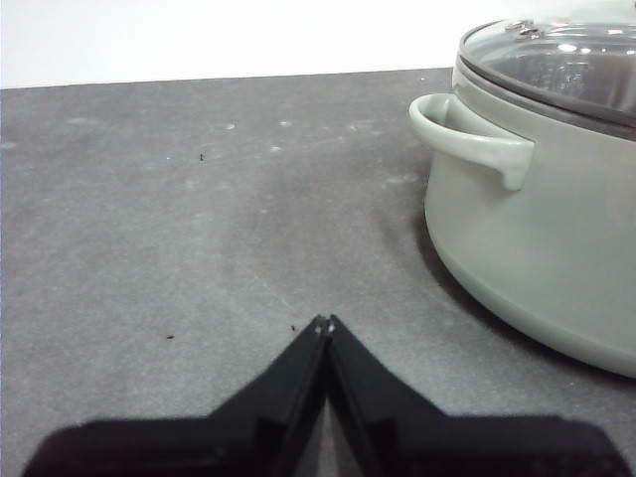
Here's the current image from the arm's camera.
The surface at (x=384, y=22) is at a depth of 0.71 m.
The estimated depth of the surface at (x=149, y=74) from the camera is 0.69 m.
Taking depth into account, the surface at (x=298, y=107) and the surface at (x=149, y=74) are 0.27 m apart.
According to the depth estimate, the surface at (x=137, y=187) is 0.42 m from the camera.
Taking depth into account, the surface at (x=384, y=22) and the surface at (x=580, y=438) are 0.75 m apart.
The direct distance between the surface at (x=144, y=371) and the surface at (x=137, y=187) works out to 0.22 m.
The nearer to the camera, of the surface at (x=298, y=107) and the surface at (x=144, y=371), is the surface at (x=144, y=371).
